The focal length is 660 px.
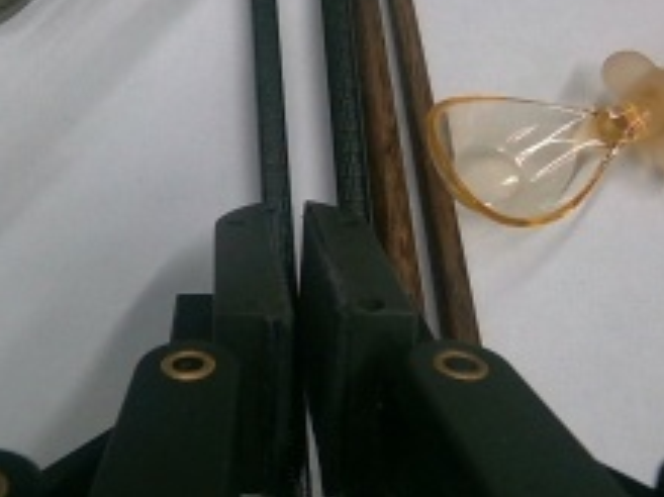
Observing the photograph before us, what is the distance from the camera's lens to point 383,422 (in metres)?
0.079

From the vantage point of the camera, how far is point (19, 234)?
0.110m

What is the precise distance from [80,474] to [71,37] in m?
0.099

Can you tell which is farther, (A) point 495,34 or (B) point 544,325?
(A) point 495,34

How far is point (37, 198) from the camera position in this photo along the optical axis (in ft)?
0.373

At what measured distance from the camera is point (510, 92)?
0.144 m

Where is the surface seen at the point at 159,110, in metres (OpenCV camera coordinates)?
(-0.034, -0.027, 0.126)

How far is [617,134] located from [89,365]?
10.6cm

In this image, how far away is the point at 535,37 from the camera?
0.151 m

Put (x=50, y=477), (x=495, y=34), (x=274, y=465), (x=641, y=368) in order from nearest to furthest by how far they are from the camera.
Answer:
(x=50, y=477)
(x=274, y=465)
(x=641, y=368)
(x=495, y=34)

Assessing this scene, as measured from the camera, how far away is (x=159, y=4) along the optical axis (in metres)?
0.138

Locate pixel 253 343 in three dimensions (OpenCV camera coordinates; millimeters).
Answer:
(-9, 11, 77)

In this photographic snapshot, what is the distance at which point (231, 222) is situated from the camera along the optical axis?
10.1 cm

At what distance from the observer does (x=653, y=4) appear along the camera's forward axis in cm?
16.2

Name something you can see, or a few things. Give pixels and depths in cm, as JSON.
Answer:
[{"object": "amber plastic spoon", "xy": [647, 107], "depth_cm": 13.5}]

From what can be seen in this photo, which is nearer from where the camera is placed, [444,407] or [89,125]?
[444,407]

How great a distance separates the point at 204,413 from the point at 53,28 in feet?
0.338
